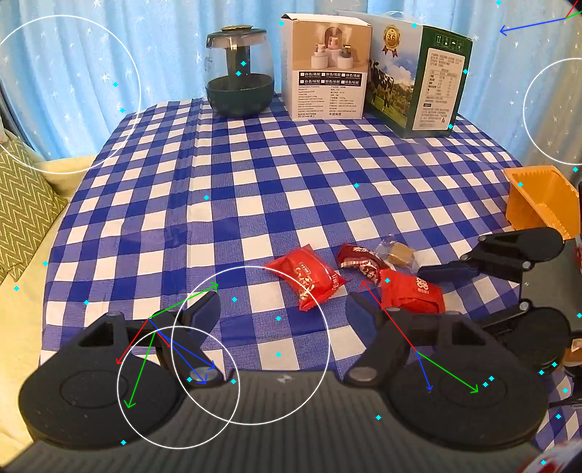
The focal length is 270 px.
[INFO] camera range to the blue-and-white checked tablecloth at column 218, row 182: 321 millimeters
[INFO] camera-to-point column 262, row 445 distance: 39 millimeters
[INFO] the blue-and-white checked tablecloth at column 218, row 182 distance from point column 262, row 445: 307 millimeters
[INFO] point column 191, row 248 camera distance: 256 millimeters
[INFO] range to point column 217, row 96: 414 millimeters
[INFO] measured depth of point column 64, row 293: 209 millimeters
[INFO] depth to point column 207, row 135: 406 millimeters
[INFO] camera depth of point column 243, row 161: 352 millimeters
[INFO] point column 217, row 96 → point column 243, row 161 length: 160 millimeters
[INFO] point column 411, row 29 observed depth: 285 millimeters
